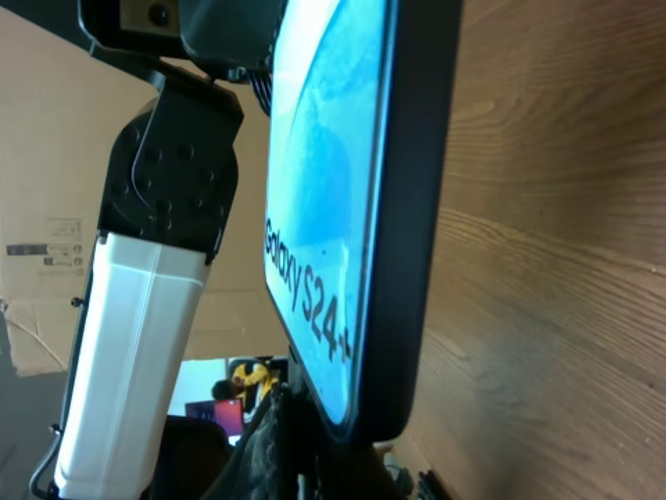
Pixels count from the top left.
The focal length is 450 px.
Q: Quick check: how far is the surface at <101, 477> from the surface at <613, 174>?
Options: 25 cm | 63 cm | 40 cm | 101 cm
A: 40 cm
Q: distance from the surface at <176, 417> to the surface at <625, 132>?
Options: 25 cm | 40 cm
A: 40 cm
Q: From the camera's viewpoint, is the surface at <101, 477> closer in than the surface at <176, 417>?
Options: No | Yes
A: Yes
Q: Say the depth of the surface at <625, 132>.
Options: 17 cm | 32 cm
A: 32 cm
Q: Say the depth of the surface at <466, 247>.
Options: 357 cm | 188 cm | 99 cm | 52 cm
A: 52 cm
